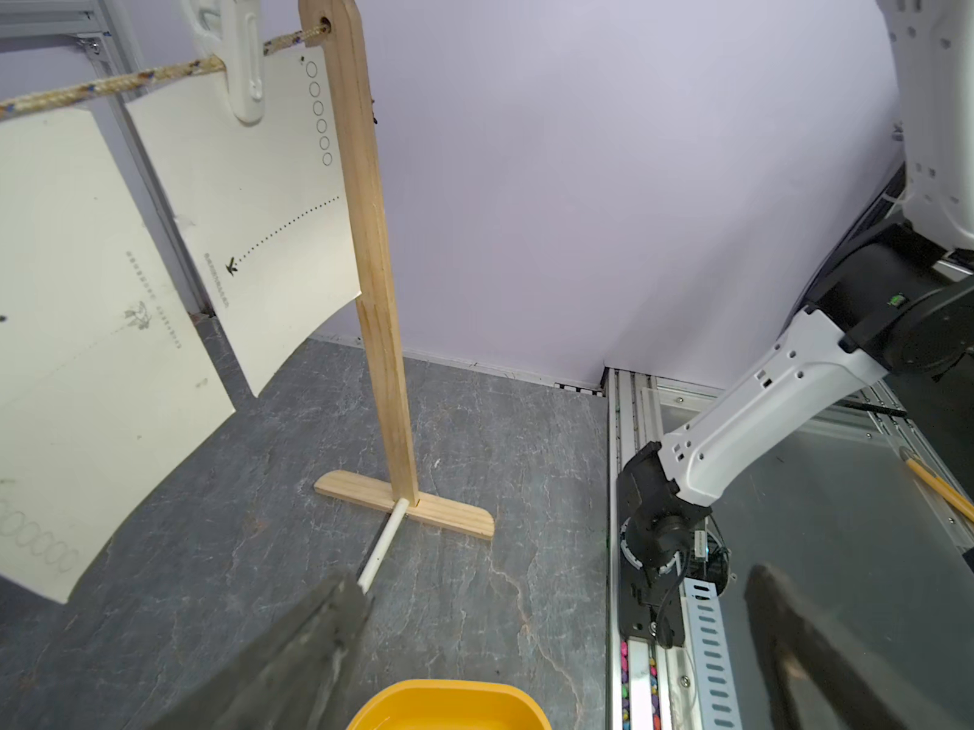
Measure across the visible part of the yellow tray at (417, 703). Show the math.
Physical size ≈ 13.2 cm
Opposite edges: (366, 705), (537, 705)
Size in the image = 537 - 366 = 171 px
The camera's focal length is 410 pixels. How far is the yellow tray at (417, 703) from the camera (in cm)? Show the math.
Distance from the camera = focal length · physical size / size in the image = 410 · 13.2 / 171 = 31.6 cm
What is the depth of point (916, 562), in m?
0.549
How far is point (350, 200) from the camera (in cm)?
25.3
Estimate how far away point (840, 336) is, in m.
0.291
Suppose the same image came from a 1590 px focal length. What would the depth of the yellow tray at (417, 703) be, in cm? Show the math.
Distance from the camera = focal length · physical size / size in the image = 1590 · 13.2 / 171 = 122.7 cm
